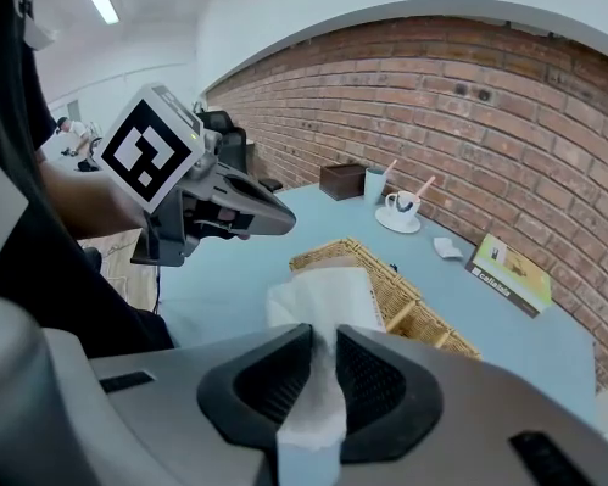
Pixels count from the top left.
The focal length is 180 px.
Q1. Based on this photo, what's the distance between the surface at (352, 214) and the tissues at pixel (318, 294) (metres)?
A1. roughly 0.509 metres

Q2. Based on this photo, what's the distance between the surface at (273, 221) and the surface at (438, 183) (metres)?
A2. roughly 0.591 metres

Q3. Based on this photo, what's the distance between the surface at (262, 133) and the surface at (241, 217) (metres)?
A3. roughly 1.608 metres

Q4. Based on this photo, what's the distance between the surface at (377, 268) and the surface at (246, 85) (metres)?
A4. roughly 2.008 metres

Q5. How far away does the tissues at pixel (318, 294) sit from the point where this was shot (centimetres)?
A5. roughly 11.6 centimetres

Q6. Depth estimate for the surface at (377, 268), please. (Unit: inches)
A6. roughly 11.6 inches

